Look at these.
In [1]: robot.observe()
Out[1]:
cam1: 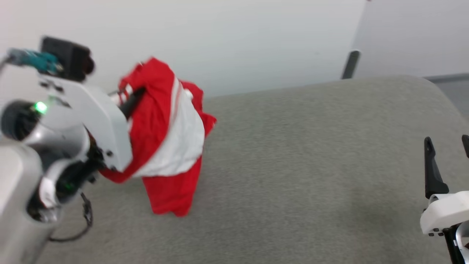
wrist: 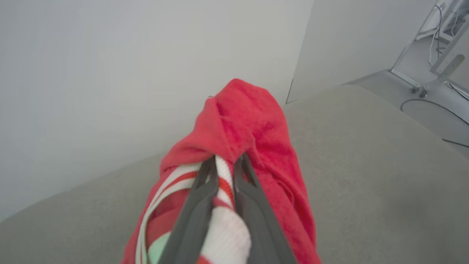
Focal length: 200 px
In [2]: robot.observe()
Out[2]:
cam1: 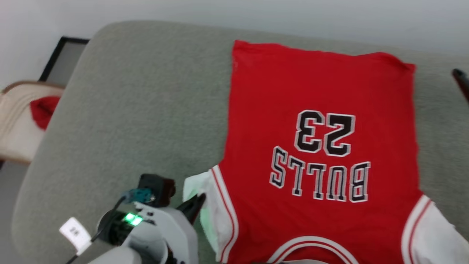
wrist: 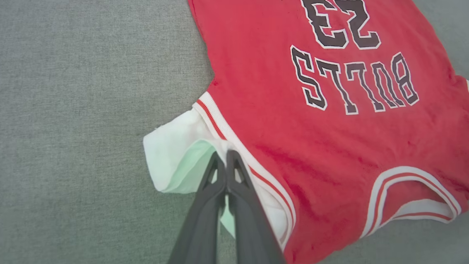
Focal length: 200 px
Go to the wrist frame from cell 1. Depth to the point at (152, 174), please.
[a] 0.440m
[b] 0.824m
a
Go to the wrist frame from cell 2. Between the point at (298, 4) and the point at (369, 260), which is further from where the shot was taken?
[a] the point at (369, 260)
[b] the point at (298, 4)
b
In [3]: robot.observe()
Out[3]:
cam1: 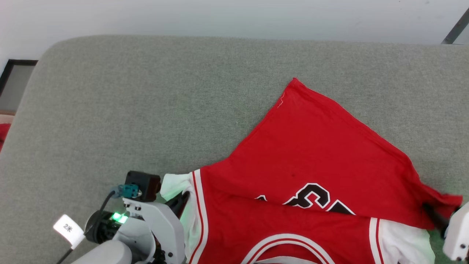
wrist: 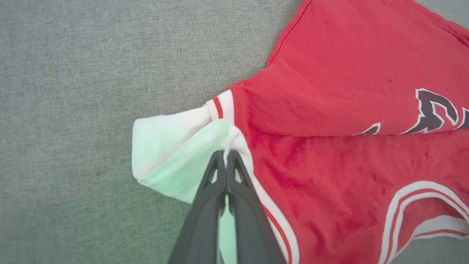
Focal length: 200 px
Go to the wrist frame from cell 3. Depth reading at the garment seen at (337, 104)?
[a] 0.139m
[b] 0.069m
a
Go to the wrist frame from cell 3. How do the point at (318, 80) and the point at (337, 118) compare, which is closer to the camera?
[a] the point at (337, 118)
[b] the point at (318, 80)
a
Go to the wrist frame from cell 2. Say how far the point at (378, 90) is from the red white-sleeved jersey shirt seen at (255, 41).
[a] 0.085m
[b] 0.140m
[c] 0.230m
b
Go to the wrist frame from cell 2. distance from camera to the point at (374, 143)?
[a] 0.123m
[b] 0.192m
b
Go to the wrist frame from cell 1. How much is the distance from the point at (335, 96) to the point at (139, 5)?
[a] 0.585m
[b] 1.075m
a
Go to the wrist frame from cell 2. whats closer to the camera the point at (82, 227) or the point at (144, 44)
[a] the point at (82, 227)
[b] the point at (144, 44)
a
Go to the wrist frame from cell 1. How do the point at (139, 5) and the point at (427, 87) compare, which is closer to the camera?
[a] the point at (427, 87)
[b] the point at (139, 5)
b
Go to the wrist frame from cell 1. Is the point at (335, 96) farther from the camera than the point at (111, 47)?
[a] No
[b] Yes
b
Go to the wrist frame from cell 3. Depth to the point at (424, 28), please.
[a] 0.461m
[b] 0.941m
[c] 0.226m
c
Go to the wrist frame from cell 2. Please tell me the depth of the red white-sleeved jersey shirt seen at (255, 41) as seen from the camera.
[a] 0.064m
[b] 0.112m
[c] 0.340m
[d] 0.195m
d
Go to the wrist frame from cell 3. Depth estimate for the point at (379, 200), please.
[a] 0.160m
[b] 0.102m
a
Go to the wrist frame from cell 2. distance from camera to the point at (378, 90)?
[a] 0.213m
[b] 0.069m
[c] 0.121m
a
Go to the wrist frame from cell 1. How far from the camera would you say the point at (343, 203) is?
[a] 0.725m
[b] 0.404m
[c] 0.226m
b
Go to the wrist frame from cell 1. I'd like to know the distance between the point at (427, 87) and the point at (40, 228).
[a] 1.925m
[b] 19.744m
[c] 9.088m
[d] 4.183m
a
